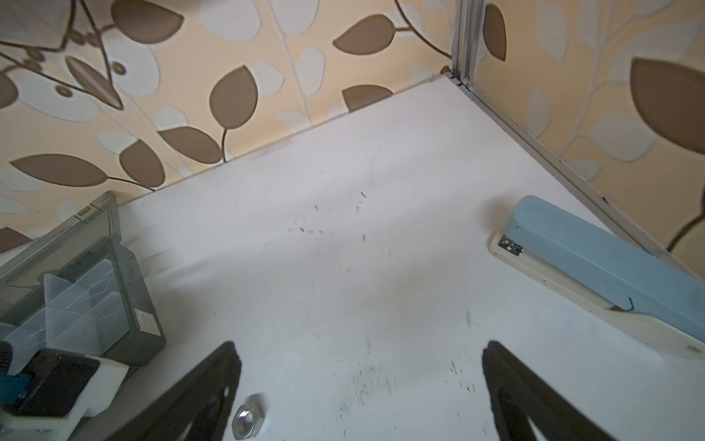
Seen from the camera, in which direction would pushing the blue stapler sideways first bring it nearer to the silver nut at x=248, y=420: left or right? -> left
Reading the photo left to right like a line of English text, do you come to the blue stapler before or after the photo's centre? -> after
